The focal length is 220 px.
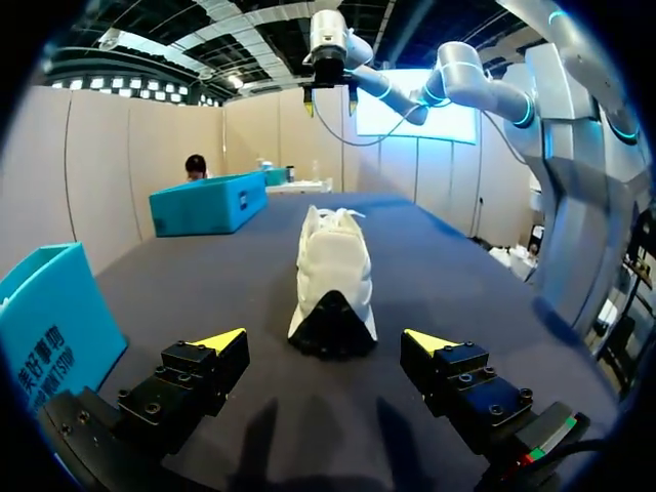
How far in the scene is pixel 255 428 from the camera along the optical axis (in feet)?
0.393

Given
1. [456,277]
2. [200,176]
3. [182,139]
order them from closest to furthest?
[456,277]
[200,176]
[182,139]

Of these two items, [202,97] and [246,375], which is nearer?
[246,375]

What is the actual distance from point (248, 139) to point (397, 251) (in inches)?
108.06

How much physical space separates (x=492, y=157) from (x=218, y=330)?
9.364 ft

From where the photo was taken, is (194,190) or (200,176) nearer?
(194,190)

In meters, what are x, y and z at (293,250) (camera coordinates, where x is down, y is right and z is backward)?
(0.000, -0.067, -0.440)

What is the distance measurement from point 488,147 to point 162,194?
2.879 m

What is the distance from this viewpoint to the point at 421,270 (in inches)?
14.05

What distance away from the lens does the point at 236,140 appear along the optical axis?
249.4 centimetres

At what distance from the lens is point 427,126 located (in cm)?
140.8

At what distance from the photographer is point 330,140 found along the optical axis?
7.305 feet

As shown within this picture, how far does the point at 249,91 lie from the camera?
13.846ft

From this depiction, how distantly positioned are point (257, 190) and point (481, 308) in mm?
744

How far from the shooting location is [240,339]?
91 mm

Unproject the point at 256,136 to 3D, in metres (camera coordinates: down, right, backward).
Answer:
(-1.464, -0.893, -2.410)

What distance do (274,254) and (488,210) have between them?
266.2 centimetres

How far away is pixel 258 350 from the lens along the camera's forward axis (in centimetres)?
20.2

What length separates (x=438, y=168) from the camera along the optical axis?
6.583 feet

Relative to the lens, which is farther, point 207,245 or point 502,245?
point 502,245

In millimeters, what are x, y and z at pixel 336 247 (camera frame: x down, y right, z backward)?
(-3, 8, -166)

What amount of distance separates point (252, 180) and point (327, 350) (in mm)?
642

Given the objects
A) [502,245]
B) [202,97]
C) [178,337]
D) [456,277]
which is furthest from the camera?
[202,97]
